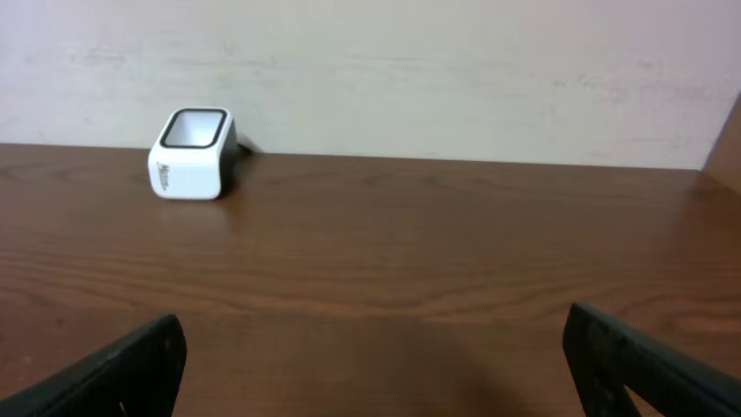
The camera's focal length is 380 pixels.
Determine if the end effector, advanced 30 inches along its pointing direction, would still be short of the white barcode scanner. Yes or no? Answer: No.
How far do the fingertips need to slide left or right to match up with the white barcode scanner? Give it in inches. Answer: Left by 8.2 inches.
